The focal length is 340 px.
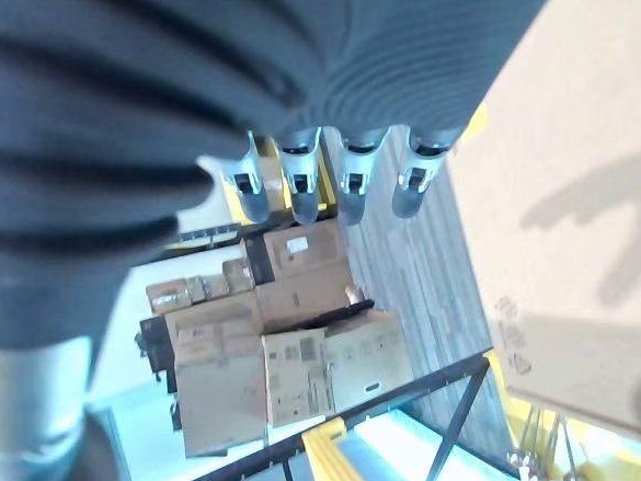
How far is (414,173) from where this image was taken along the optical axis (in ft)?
0.450

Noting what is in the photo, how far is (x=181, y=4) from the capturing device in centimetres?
4.7

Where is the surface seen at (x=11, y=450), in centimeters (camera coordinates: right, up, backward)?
(-10.3, -7.0, -10.7)

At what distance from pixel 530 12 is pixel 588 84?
10.64 inches

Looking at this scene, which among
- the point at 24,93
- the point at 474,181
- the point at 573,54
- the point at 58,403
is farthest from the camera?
the point at 474,181

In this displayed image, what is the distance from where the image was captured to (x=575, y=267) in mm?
313

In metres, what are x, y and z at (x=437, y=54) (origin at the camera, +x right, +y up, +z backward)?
(0.023, 0.036, -0.071)

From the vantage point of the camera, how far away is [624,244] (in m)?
0.272

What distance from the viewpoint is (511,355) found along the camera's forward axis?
1.324 feet

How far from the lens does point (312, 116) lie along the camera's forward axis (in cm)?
8.1

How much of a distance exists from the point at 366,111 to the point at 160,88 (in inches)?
1.86

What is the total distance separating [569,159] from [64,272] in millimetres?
355

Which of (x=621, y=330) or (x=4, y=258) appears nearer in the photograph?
(x=4, y=258)

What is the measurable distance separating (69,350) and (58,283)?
32 mm

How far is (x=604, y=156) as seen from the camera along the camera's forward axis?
275 mm

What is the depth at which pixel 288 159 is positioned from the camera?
0.152 metres

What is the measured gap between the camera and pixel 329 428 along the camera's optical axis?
2.180 ft

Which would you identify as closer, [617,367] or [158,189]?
[158,189]

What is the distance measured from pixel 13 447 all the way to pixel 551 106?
39.9 cm

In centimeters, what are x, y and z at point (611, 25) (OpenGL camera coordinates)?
(19.9, 14.6, -25.1)

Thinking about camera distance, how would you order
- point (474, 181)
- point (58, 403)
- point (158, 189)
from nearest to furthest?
1. point (158, 189)
2. point (58, 403)
3. point (474, 181)

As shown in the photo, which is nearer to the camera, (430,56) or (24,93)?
(24,93)

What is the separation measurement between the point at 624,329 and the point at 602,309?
0.069 feet
